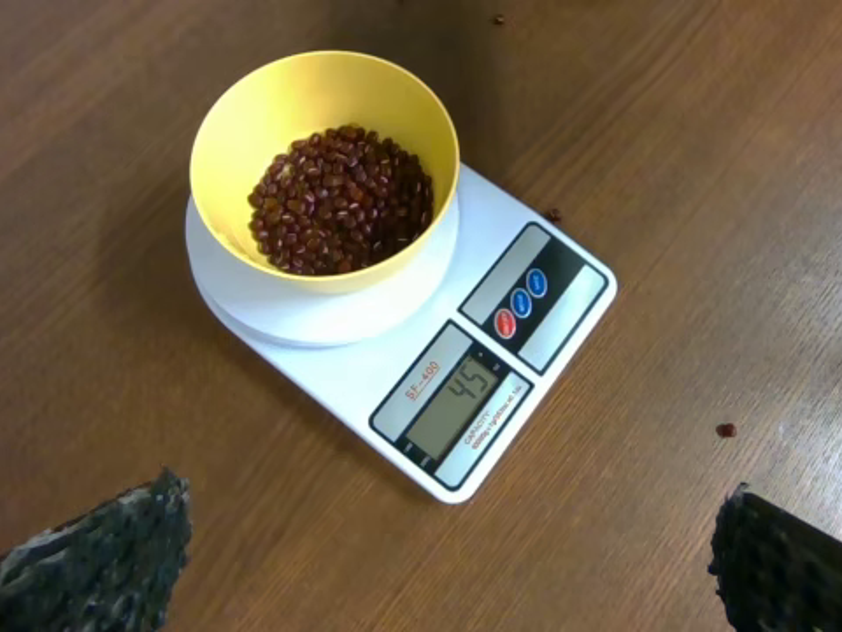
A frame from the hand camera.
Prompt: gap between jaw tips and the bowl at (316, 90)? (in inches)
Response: 10.0 in

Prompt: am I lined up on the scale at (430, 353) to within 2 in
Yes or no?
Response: No

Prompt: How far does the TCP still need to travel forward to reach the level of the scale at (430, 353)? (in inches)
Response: 7.2 in

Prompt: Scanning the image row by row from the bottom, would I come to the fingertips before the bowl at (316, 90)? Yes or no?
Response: Yes

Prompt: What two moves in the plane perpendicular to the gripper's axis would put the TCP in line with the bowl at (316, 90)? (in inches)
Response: Left 2.9 in, up 1.9 in

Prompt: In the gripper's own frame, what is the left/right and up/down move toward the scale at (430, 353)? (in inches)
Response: Left 0.6 in, down 2.8 in

